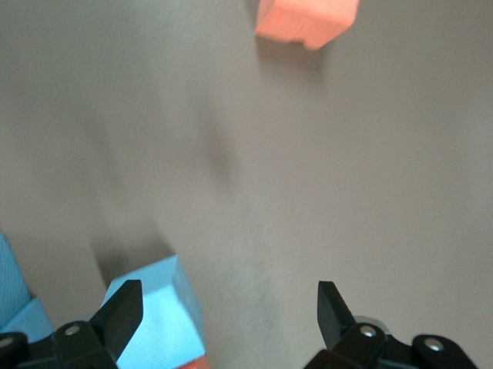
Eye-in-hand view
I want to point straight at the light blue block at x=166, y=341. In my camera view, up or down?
Down
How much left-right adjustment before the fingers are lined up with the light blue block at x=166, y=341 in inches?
1.8 inches to the left
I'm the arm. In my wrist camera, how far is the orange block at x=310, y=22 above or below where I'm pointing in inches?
7.0 inches up
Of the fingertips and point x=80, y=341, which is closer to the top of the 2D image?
The fingertips
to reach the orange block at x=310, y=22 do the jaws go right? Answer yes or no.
Yes
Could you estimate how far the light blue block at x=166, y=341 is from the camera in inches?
Roughly 8.0 inches
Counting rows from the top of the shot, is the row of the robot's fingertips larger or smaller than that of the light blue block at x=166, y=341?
Smaller
